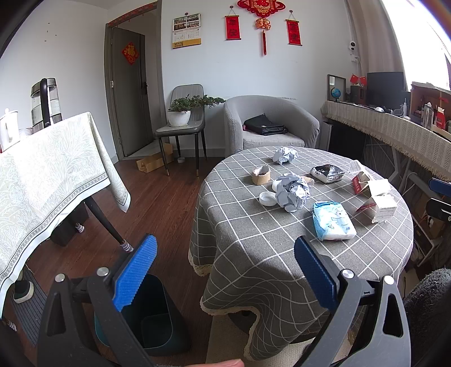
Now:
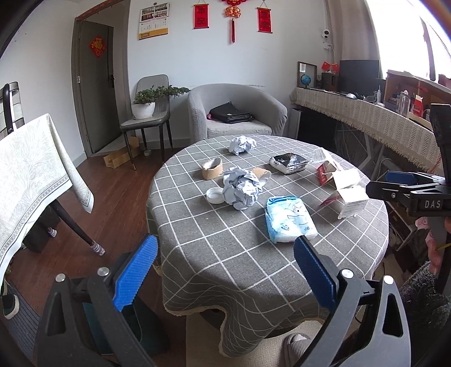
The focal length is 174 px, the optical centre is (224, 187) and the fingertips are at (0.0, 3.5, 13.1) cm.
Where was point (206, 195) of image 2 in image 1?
[259, 198]
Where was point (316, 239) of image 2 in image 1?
[354, 239]
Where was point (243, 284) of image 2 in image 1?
[297, 274]
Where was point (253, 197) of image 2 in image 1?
[303, 200]
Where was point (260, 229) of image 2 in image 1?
[309, 229]
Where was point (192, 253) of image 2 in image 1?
[251, 247]
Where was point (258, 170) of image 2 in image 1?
[304, 177]
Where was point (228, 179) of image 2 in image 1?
[280, 184]
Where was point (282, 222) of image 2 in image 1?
[327, 222]
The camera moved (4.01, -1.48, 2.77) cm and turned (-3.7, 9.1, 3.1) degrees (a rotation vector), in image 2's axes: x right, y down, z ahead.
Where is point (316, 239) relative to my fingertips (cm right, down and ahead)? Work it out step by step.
Match in image 1: (354, 239)
Lens distortion: too large to triangulate
Estimated depth ≈ 19.3 cm
Right of the camera ≈ 11.8 cm
Down from the camera ≈ 6.8 cm
From the fingertips = (right, down, depth) − fingertips = (11.8, 6.8, 19.3) − (0.0, 3.5, 13.1) = (11.8, 3.3, 6.2) cm
Between the fingers? no
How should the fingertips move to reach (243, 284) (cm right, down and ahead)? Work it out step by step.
Match in image 1: (297, 274)
Lens distortion: large, but it has little effect on this depth
With the camera's turn undone = (297, 274) rotated by (3.7, -9.1, -3.1) degrees = (269, 253)
Parallax in y = 253 − 284 = -31 px
Pixels from centre = 253 − 187 = 66 px
Depth = (focal length × move down − pixels from centre × move ahead) ÷ parallax = (174 × (-1.48) − 66 × 2.77) ÷ (-31) = (-257.52 − 182.82) ÷ (-31) = -440.34 ÷ (-31) = 14.2 cm
Right of the camera ≈ 1.8 cm
Down from the camera ≈ 9.1 cm
From the fingertips = (right, down, depth) − fingertips = (1.8, 9.1, 14.2) − (0.0, 3.5, 13.1) = (1.8, 5.6, 1.1) cm
Between the fingers? no
